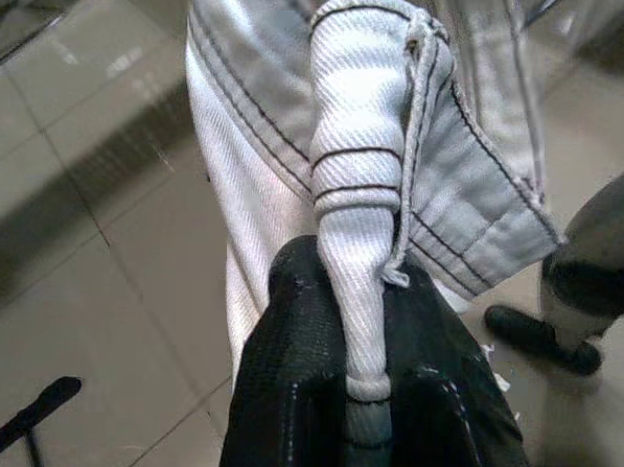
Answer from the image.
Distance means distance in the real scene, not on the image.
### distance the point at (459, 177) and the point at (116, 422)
~92 centimetres

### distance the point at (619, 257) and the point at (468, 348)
~44 centimetres

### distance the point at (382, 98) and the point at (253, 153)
~6 centimetres

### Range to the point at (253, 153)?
~12 centimetres

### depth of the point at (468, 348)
~6 centimetres

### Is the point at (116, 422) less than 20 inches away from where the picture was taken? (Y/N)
N

